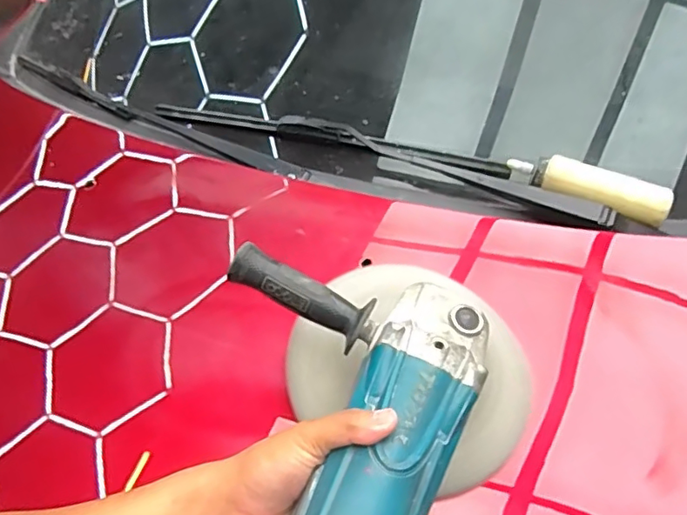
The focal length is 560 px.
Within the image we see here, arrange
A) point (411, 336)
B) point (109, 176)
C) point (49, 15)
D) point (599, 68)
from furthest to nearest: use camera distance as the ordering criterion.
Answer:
point (109, 176), point (599, 68), point (49, 15), point (411, 336)

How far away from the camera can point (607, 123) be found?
156.1cm

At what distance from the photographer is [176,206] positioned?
6.412ft

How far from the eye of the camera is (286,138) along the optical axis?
830mm

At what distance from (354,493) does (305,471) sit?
36 mm

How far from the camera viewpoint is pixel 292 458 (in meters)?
0.37

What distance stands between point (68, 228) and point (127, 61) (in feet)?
4.24

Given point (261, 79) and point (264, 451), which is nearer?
point (264, 451)

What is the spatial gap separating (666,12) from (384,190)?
1317 mm

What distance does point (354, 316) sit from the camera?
447mm

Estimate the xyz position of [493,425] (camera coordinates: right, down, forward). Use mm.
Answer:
(134, 151, 500)

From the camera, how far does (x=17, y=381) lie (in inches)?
62.19

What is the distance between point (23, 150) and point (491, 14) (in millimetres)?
1359

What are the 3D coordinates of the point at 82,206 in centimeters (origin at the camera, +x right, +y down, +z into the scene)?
(-101.0, -19.7, 219.1)

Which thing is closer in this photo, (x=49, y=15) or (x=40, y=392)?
(x=49, y=15)

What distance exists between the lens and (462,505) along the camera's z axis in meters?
1.16

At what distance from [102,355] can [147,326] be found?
0.16 metres

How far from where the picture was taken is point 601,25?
172.7 cm

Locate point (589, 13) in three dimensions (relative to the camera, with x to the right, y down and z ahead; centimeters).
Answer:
(76.0, -75.3, 172.2)

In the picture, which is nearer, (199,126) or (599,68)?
(199,126)

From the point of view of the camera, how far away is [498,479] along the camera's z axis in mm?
1180

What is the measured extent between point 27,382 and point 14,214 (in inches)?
37.34

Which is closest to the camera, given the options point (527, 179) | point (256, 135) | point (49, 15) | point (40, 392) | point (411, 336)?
point (411, 336)
